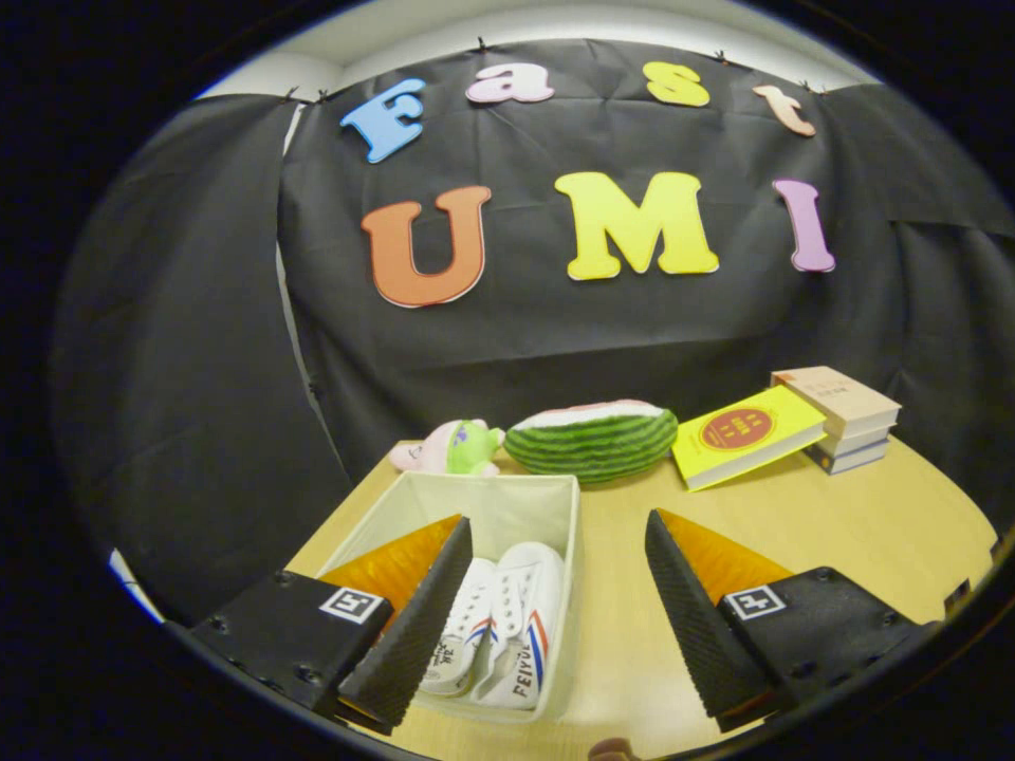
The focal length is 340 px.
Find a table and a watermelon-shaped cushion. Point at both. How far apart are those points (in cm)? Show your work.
Table: pixel (822, 527), depth ≈ 34.4 cm
Watermelon-shaped cushion: pixel (594, 438), depth ≈ 51.5 cm
Gap across the image ≈ 37.5 cm
Depth gap = 51.5 - 34.4 = 17.1 cm
Total distance = √(gap across the image² + depth gap²) = √(37.5² + 17.1²) = 41.2 cm
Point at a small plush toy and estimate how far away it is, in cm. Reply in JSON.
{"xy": [451, 445], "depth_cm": 54.4}
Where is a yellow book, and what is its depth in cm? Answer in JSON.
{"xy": [745, 434], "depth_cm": 52.4}
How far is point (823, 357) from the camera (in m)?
0.763
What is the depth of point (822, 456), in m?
0.477
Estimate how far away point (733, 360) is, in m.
0.773
